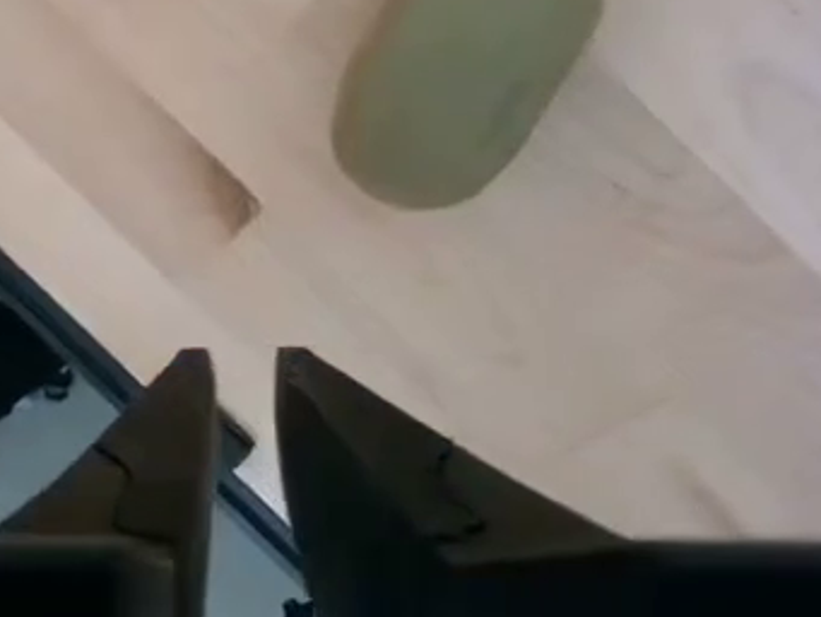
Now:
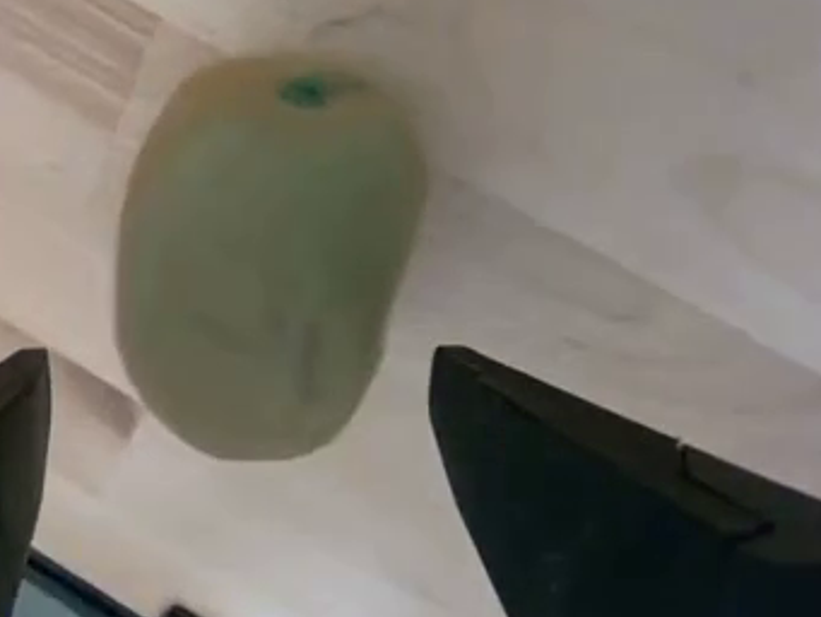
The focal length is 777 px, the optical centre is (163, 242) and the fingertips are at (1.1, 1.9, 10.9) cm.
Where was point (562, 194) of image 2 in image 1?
[654, 72]
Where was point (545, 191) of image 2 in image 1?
[643, 68]
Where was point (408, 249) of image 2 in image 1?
[567, 73]
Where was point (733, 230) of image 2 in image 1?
[755, 120]
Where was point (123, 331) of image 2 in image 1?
[348, 94]
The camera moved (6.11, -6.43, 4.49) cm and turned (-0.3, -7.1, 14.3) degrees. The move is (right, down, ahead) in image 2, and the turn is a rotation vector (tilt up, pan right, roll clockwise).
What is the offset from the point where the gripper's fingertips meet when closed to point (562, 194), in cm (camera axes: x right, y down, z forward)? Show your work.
In image 1: (654, 72)
Lens distortion: small
Without the rotation = (654, 72) rotated by (0.3, 7.1, -14.3) degrees = (735, -87)
Disparity in y = -87 − 194 = -281 px
Pixels from centre = -87 − 242 = -329 px
Depth = (focal length × move down − pixels from centre × move ahead) / disparity = (777 × (-6.43) − (-329) × 4.49) / (-281) = (-4996.11 − (-1477.21)) / (-281) = -3518.9 / (-281) = 12.5 cm
Right of the camera = (x − centre x) × depth / focal length = (562 − 163) × 12.5 / 777 = 6.4 cm
Down from the camera = (y − centre y) × depth / focal length = (194 − 242) × 12.5 / 777 = -0.8 cm
Offset = (right, down, depth) − fingertips = (6.4, -0.8, 12.5) − (1.1, 1.9, 10.9) = (5.3, -2.7, 1.6) cm
If I closed now, would that point be between the fingertips? no
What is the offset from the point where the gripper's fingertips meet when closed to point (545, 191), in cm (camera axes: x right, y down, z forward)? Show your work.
In image 1: (643, 68)
Lens distortion: small
Without the rotation = (643, 68) rotated by (0.3, 7.1, -14.3) degrees = (722, -87)
Disparity in y = -87 − 191 = -278 px
Pixels from centre = -87 − 242 = -329 px
Depth = (focal length × move down − pixels from centre × move ahead) / disparity = (777 × (-6.43) − (-329) × 4.49) / (-278) = (-4996.11 − (-1477.21)) / (-278) = -3518.9 / (-278) = 12.7 cm
Right of the camera = (x − centre x) × depth / focal length = (545 − 163) × 12.7 / 777 = 6.2 cm
Down from the camera = (y − centre y) × depth / focal length = (191 − 242) × 12.7 / 777 = -0.8 cm
Offset = (right, down, depth) − fingertips = (6.2, -0.8, 12.7) − (1.1, 1.9, 10.9) = (5.1, -2.7, 1.8) cm
If I closed now, would that point be between the fingertips? no
